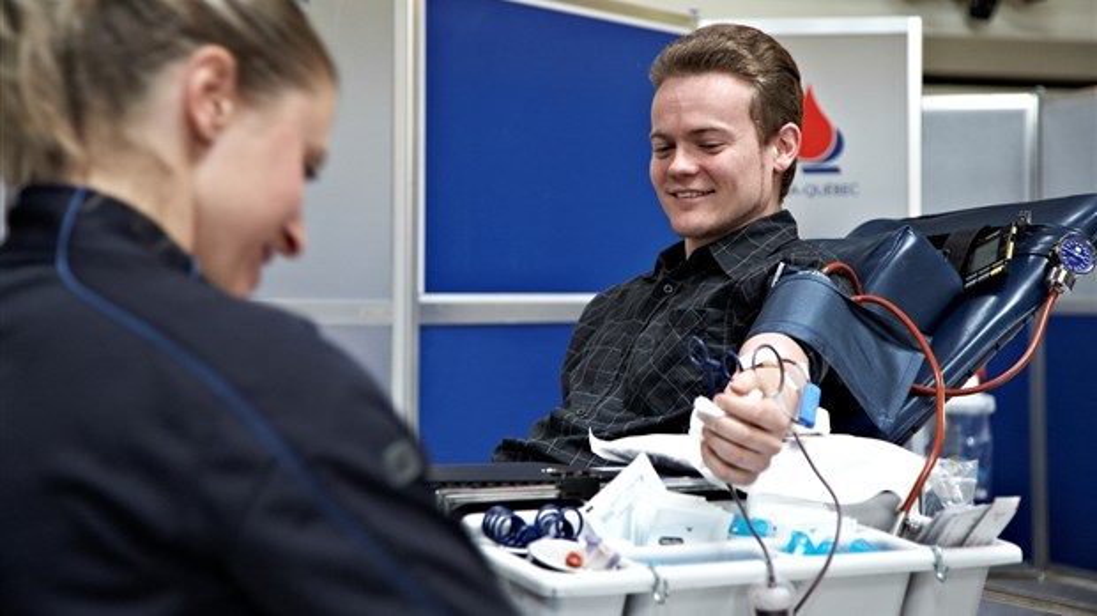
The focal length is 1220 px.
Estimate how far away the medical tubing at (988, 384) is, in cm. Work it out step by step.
Endpoints: (915, 392), (1059, 292)
True span ≈ 25.5 cm
Span in the image = sqrt((1059 - 915)^2 + (392 - 292)^2) = 175 px
Distance = focal length * true span / span in the image = 1220 * 25.5 / 175 = 177.8 cm
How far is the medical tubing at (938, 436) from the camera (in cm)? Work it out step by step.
Endpoints: (864, 293), (905, 518)
True span ≈ 29.7 cm
Span in the image = sqrt((905 - 864)^2 + (518 - 293)^2) = 229 px
Distance = focal length * true span / span in the image = 1220 * 29.7 / 229 = 158.2 cm
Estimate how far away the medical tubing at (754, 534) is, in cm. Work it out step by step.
Endpoints: (735, 487), (774, 587)
True span ≈ 10.7 cm
Span in the image = sqrt((774 - 735)^2 + (587 - 487)^2) = 107 px
Distance = focal length * true span / span in the image = 1220 * 10.7 / 107 = 122.0 cm
